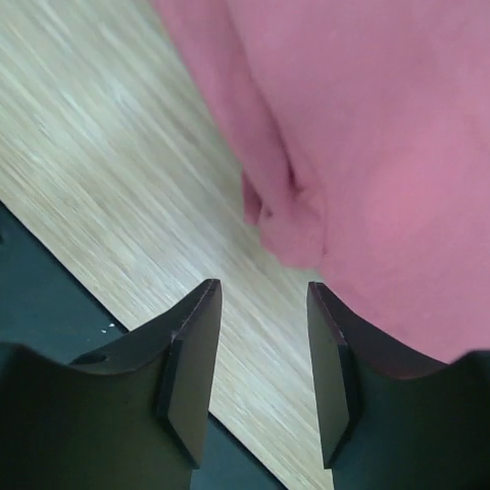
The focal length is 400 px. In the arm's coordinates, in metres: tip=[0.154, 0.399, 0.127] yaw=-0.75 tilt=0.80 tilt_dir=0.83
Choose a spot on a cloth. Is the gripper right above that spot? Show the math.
Cloth: at (411, 137)
Where the gripper would land: (265, 259)
Error right in the image ≈ 0.089 m
Error up in the image ≈ 0.078 m
Image right, in the arm's axes = (cos(yaw), sin(yaw)) = (cos(-0.75), sin(-0.75)) = (0.732, -0.682)
Image up, in the arm's axes = (-sin(yaw), cos(yaw)) = (0.682, 0.732)
Move = error right × image right + error up × image up = 0.089 × (0.732, -0.682) + 0.078 × (0.682, 0.732) = (0.118, -0.004) m
New position = tip + move = (0.154, 0.399) + (0.118, -0.004) = (0.272, 0.395) m
Length of the move = √(0.118² + (-0.004)²) = 0.118 m
Lined up (within 0.02 m)? 0.118 ≥ 0.02, so no
